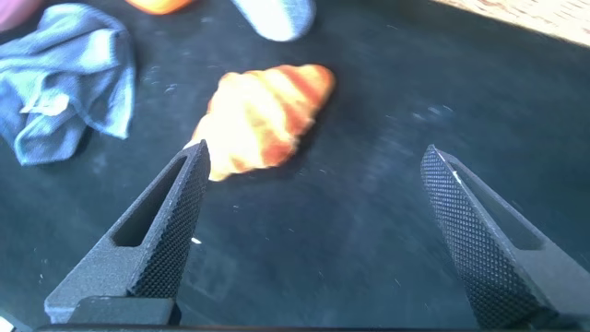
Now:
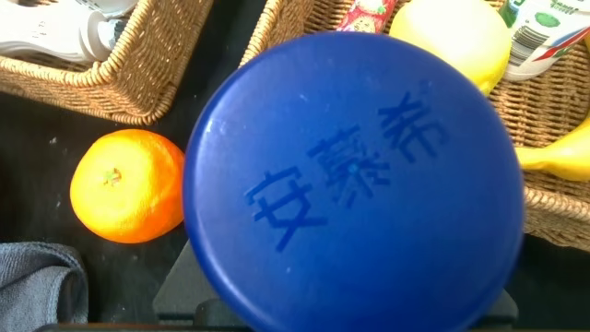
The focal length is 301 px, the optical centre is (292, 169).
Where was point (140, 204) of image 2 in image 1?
out of view
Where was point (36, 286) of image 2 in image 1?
[98, 37]
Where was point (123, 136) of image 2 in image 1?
out of view
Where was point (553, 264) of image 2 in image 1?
[480, 35]
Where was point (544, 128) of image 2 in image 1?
out of view
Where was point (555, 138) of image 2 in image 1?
out of view
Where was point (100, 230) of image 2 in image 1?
out of view
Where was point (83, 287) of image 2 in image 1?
[125, 45]
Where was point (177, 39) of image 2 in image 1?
out of view
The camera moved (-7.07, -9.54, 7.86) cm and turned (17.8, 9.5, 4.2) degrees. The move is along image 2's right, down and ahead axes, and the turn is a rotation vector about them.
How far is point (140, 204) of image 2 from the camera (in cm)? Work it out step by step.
Match in image 1: out of view, so can't triangulate
Depth by eye ≈ 17.7 cm
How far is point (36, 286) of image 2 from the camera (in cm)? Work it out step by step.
Match in image 1: (98, 37)
Lens distortion: small
With the camera's turn undone = (98, 37) rotated by (-17.8, -9.5, -4.2) degrees = (32, 145)
Disparity in y = 145 - 286 = -141 px
Pixels from centre = 145 - 169 = -24 px
Depth = (focal length * move down - pixels from centre * move ahead) / disparity = (301 * (-9.54) - (-24) * 7.86) / (-141) = (-2871.54 - (-188.64)) / (-141) = -2682.9 / (-141) = 19.0 cm
